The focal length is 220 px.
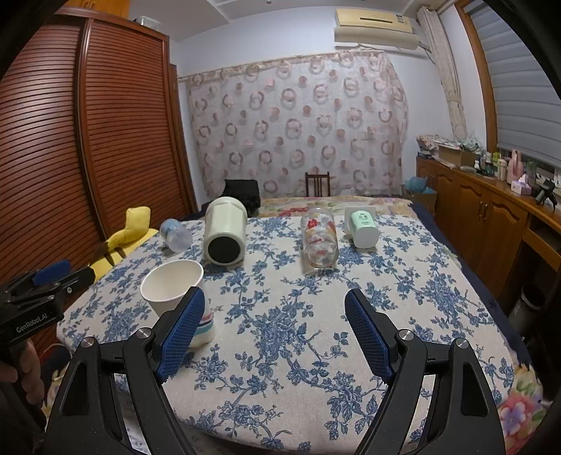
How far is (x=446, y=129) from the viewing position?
1.54 m

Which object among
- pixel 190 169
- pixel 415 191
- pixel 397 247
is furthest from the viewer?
pixel 190 169

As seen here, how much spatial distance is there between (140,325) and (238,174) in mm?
2141

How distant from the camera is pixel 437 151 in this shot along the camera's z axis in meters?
1.41

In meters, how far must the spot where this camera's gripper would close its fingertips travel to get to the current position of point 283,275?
0.19

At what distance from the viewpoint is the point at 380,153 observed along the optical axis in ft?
6.07

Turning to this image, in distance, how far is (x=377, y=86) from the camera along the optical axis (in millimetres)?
1574

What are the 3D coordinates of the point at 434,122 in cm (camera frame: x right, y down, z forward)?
(166.2, -113.7, 156.2)

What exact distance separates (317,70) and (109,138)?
6.147 feet

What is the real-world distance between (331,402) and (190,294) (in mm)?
150

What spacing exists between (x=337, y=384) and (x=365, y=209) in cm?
31.0

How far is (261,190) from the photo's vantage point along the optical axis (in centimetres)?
226.7

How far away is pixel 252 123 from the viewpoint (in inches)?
78.11

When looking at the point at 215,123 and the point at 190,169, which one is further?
the point at 190,169

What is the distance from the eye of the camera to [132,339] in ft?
0.21

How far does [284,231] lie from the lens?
46.0 centimetres

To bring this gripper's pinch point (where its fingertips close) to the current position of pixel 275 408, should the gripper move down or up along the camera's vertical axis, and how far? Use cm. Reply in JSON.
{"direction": "down", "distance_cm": 11.4}

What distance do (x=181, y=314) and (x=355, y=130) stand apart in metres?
2.18

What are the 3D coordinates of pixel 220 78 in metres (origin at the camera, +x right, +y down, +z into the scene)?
(-0.573, -1.622, 1.799)

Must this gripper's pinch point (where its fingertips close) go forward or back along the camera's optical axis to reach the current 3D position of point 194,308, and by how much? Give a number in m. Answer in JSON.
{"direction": "back", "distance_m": 0.033}

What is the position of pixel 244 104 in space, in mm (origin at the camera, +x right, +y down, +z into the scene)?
(-310, -1300, 1903)

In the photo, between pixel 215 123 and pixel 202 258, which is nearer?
pixel 202 258

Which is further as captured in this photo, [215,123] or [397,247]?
[215,123]

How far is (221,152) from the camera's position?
7.092 feet

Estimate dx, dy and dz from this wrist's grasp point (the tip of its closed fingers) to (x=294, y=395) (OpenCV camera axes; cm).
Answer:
(1.6, 10.8, 2.0)

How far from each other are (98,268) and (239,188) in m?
1.03

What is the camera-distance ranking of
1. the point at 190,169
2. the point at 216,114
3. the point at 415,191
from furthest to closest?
1. the point at 190,169
2. the point at 216,114
3. the point at 415,191
